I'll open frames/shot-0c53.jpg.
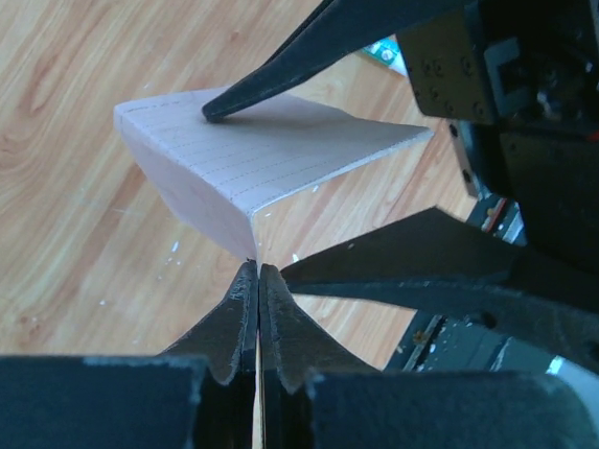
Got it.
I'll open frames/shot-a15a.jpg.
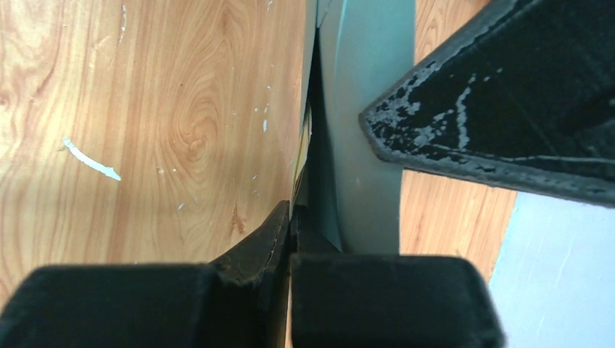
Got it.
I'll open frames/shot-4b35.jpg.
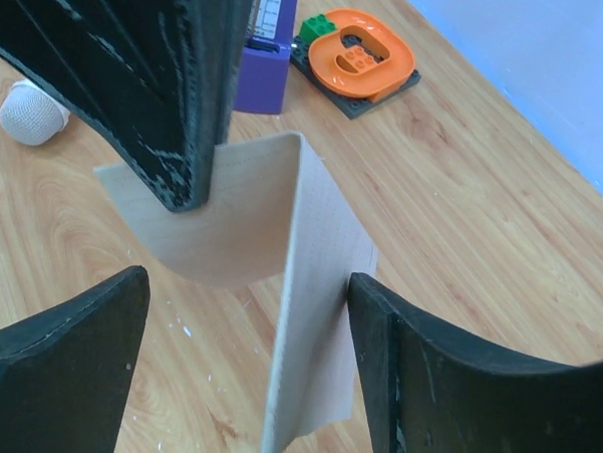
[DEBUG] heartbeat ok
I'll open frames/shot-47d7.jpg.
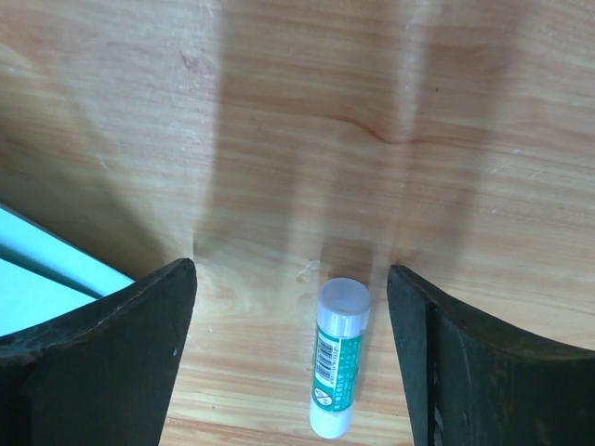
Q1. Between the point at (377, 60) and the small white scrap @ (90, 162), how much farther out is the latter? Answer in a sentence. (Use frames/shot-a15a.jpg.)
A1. The small white scrap @ (90, 162) sits 99 mm further back.

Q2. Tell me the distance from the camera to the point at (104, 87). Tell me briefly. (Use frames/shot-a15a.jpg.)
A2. Roughly 164 mm.

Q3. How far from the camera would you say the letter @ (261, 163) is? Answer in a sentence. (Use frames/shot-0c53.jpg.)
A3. It's about 141 mm away.

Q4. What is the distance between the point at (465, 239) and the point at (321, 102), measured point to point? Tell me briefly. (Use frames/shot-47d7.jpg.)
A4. 69 mm or so.

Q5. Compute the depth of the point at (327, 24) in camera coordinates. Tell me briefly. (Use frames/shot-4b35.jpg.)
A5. Roughly 504 mm from the viewpoint.

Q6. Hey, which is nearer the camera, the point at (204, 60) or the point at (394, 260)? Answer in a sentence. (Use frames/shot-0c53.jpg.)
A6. The closer one is the point at (394, 260).

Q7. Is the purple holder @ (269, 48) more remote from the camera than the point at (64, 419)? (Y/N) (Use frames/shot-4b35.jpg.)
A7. Y

